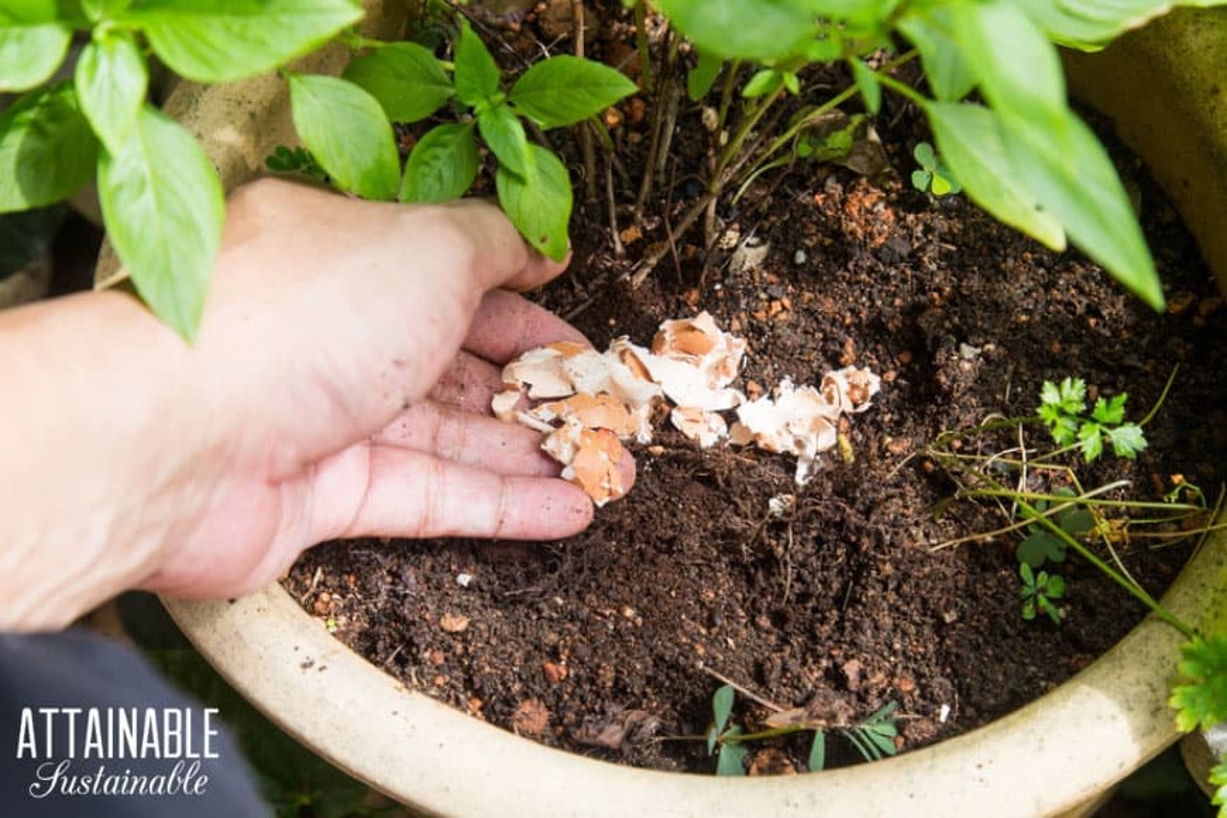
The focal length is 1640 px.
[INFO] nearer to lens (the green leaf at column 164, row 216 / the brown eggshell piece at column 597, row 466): The green leaf
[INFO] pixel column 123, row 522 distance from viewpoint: 13 inches
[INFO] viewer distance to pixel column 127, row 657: 19 inches
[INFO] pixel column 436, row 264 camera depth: 14 inches
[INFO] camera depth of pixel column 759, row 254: 16 inches
